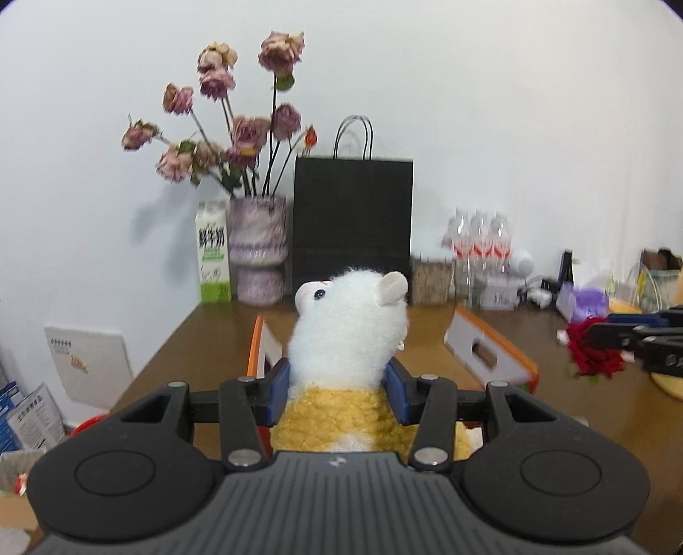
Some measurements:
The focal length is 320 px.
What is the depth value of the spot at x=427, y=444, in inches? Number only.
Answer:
2.6
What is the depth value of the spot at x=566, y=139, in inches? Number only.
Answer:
28.3
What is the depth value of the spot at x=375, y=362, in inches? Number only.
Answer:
5.3
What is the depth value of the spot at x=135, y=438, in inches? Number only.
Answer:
2.2
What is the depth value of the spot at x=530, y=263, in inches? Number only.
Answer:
29.7
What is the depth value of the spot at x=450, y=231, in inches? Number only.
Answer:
30.2
